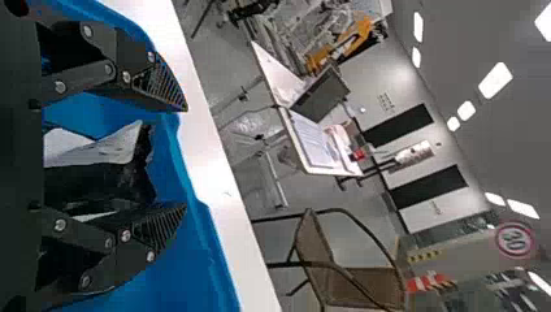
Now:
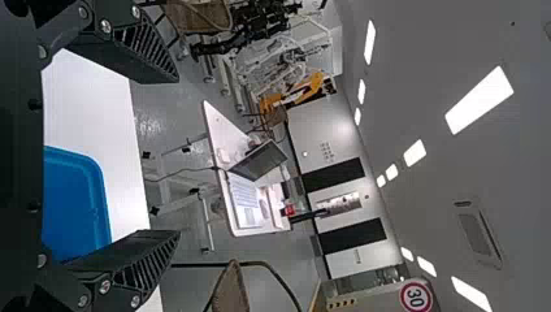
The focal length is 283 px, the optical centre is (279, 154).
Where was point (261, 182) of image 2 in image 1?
[325, 124]
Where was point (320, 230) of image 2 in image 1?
[390, 186]
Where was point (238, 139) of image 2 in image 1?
[293, 82]
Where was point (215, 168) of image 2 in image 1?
[275, 106]
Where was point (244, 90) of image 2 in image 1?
[289, 51]
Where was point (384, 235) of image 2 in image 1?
[464, 183]
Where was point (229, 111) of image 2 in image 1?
hidden
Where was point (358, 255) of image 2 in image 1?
[435, 207]
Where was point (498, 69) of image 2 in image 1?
out of view
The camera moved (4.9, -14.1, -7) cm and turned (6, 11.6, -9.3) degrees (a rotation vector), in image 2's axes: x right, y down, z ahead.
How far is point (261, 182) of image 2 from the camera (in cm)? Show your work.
In image 1: (325, 124)
Lens distortion: small
Corrected for the turn = (325, 124) rotated by (-6, -11.6, 9.3) degrees = (269, 157)
Disparity in y = 157 - 182 = -25 px
Pixels from centre = 157 - 154 = 3 px
Depth = (focal length × move down - pixels from centre × move ahead) / disparity = (283 × (-14.1) - 3 × (-7)) / (-25) = (-3990.3 - (-21)) / (-25) = -3969.3 / (-25) = 158.8 cm
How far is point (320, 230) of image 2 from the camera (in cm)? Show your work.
In image 1: (390, 186)
Lens distortion: small
Corrected for the turn = (390, 186) rotated by (-6, -11.6, 9.3) degrees = (321, 226)
Disparity in y = 226 - 230 = -4 px, too small to triangulate
Depth ≈ 846.5 cm
